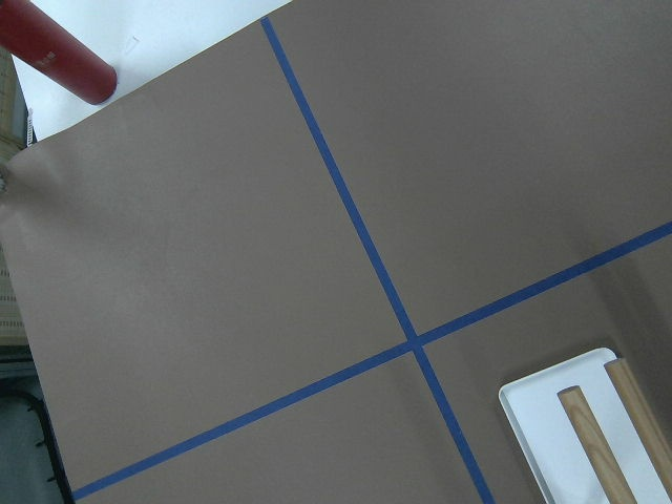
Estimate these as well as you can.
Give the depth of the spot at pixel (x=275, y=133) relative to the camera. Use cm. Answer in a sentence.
The camera depth at the spot at pixel (x=275, y=133) is 53.3 cm.
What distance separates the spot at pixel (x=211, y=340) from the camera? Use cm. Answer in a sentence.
The camera is separated from the spot at pixel (x=211, y=340) by 51.2 cm.
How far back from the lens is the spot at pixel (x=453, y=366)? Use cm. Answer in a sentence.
The estimated depth of the spot at pixel (x=453, y=366) from the camera is 45.7 cm.
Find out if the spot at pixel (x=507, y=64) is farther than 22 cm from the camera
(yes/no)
yes
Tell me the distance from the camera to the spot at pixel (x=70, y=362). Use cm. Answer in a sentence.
The depth of the spot at pixel (x=70, y=362) is 54.3 cm.
